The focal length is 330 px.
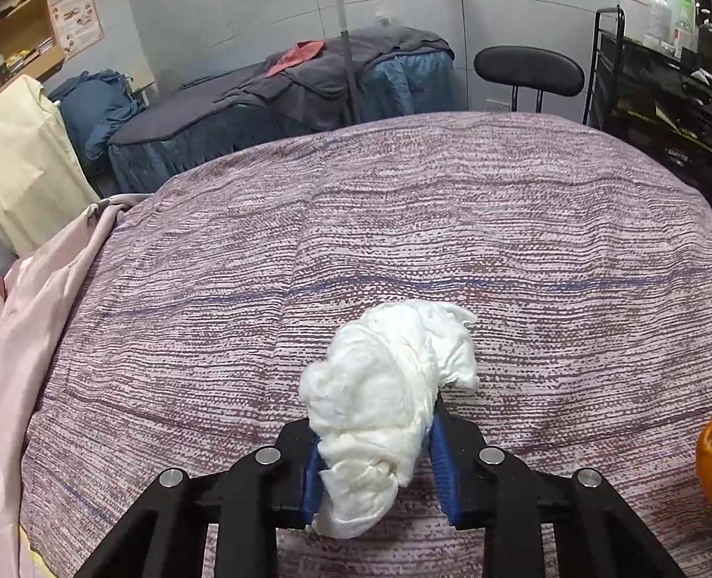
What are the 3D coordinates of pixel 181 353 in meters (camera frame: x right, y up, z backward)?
(-0.112, -0.039, -0.186)

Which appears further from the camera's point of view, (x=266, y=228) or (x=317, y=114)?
(x=317, y=114)

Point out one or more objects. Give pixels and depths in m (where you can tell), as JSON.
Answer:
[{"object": "crumpled white tissue wad", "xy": [389, 397], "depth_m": 0.093}, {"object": "purple-and-white striped blanket", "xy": [489, 241], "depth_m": 0.174}, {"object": "pale pink sheet", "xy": [11, 337]}, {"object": "black chair", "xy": [529, 72], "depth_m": 0.658}]

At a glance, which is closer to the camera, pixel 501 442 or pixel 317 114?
pixel 501 442

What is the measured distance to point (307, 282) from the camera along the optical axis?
7.37 inches

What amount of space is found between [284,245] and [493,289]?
13.4 cm

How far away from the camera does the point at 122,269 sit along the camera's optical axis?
29.0 centimetres

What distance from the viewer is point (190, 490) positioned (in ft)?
0.211

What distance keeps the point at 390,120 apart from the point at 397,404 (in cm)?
29.4

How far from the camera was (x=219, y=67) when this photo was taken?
149.5 cm

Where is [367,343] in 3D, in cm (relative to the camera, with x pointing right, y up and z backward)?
(0.4, -1.7, -10.0)

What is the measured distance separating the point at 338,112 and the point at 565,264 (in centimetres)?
58.2

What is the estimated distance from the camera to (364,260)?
0.604ft

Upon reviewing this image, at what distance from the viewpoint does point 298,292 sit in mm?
185

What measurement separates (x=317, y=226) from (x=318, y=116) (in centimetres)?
49.3

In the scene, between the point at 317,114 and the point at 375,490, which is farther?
the point at 317,114

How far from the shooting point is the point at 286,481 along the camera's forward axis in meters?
0.071

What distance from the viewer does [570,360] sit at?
0.140 meters
